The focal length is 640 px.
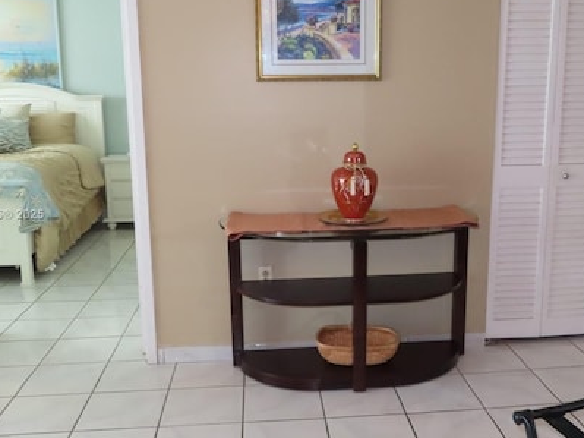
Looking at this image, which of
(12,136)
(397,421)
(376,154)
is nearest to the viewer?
(397,421)

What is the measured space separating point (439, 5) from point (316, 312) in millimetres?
1634

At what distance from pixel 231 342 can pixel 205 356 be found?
0.18 metres

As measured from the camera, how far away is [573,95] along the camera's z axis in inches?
124

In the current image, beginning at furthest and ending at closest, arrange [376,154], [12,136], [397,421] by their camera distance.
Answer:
[12,136] → [376,154] → [397,421]

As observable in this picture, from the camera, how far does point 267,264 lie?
3.21 metres

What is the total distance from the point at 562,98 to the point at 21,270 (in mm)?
3718

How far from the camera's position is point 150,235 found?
10.3 feet

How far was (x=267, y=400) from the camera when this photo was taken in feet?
9.40

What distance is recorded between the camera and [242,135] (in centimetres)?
308

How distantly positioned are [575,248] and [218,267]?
186 cm

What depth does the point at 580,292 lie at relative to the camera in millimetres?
3373

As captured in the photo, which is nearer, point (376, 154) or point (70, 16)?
point (376, 154)

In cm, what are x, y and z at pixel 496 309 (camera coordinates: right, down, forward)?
(108, 48, 333)

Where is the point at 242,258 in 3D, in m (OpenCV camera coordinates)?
(-0.25, 0.20, 3.21)

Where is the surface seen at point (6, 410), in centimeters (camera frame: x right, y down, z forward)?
(-124, 83, 286)

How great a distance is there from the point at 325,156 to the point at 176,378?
50.7 inches

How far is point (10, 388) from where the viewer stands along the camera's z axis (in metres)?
3.06

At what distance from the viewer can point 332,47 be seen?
3.00m

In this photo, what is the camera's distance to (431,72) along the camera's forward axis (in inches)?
120

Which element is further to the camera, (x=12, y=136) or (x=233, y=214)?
(x=12, y=136)

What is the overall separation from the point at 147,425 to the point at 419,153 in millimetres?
1758
